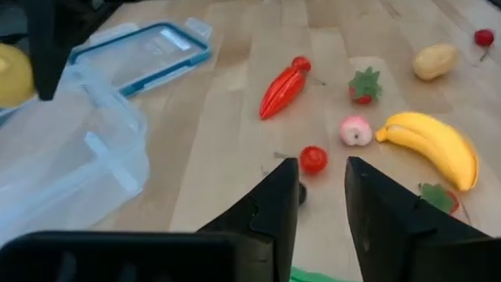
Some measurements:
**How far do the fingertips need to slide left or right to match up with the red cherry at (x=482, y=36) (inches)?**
Something like 10.0 in to the right.

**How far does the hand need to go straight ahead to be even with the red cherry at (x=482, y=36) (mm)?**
357 mm in the pointing direction.

